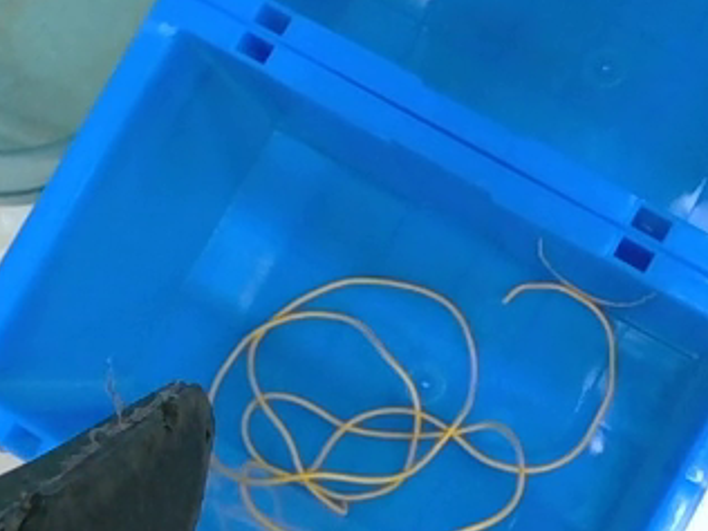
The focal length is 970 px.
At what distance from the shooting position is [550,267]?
1.234ft

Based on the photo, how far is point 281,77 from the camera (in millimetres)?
311

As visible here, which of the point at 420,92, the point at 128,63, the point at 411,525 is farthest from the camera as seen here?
the point at 411,525

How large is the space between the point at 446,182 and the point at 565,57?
12.0 cm

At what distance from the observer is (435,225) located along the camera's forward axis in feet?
1.33

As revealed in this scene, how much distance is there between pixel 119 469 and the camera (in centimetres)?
11.8

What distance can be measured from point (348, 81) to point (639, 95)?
151mm

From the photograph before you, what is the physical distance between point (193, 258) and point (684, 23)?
229 mm

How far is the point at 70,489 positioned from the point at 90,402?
0.27m

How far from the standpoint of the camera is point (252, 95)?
37.6cm

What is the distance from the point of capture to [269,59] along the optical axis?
313mm

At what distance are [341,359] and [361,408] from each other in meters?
0.02

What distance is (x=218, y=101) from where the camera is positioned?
36.5cm

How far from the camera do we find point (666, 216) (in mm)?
281

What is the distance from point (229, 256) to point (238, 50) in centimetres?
12.4

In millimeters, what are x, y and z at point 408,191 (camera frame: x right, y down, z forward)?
(23, -30, 393)

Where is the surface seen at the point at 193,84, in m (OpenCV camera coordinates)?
(-0.053, -0.062, 0.341)

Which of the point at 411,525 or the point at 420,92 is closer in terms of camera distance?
the point at 420,92

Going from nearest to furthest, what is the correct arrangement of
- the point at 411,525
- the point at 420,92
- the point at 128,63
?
the point at 420,92, the point at 128,63, the point at 411,525

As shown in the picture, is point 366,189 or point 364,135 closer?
point 364,135

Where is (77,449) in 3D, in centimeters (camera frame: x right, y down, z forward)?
(-3.2, 2.2, 11.8)

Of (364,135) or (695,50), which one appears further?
(695,50)

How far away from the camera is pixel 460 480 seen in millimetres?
388
